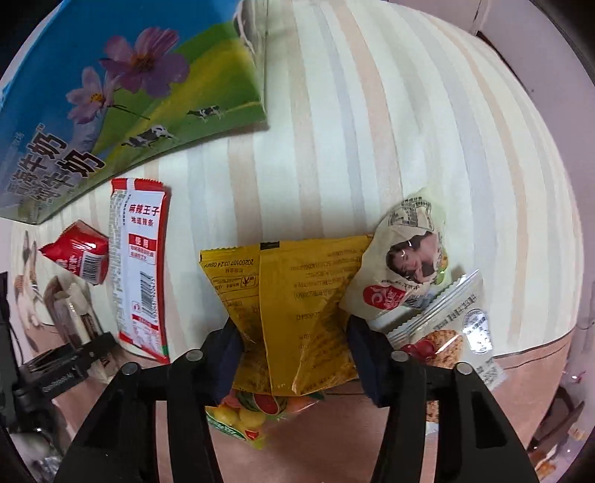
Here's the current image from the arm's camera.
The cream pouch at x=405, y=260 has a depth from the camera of 88 mm.
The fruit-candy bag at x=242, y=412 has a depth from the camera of 114 mm.
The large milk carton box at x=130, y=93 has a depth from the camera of 48 mm.
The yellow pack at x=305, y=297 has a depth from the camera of 92 mm.
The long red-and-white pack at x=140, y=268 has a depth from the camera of 121 mm.
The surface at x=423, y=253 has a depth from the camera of 88 mm.
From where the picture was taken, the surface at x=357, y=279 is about 94 mm away.
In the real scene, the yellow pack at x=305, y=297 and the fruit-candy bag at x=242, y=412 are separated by 92 mm, point to point.
